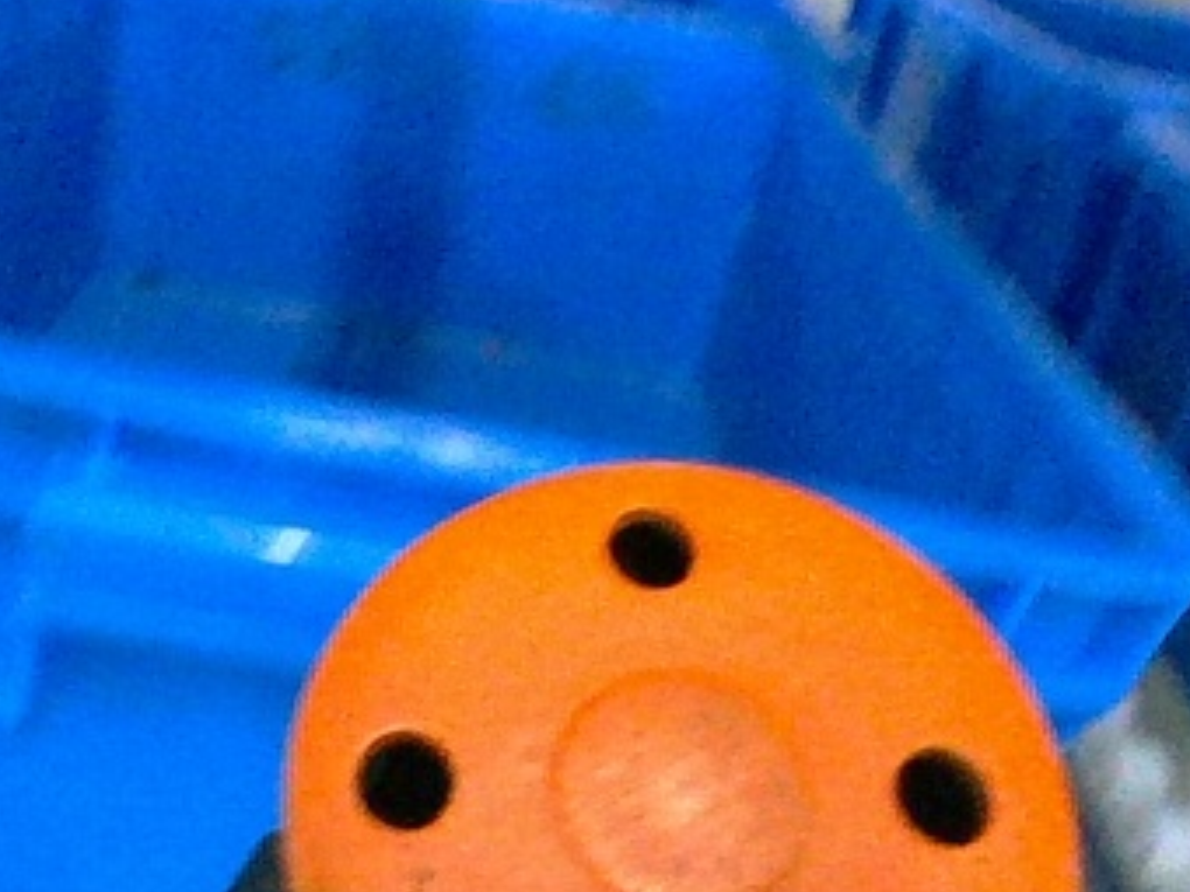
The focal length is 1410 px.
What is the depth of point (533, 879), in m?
0.07
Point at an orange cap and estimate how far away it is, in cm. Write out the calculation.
Pixel: (680, 837)
Endpoints: (288, 851), (1076, 851)
Apparent size = 1076 - 288 = 788 px
True size ≈ 4.0 cm
Distance = focal length · true size / apparent size = 1410 · 4.0 / 788 = 7.2 cm
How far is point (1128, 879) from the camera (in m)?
0.46
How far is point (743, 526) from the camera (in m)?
0.08
